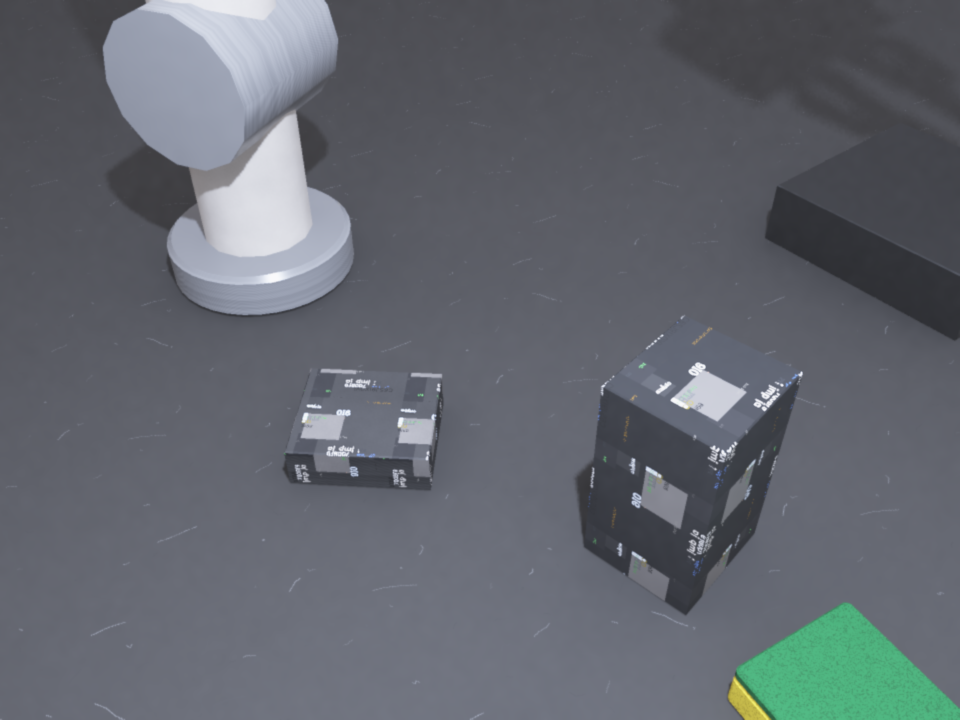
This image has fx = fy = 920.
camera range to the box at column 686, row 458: 16.5 inches.
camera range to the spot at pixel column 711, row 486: 16.4 inches.
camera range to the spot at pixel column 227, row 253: 26.5 inches.
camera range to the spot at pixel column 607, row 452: 18.0 inches.
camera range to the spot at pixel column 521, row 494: 21.4 inches.
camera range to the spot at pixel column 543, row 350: 25.3 inches.
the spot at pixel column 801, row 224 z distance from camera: 28.0 inches.
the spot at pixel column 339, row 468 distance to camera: 21.3 inches.
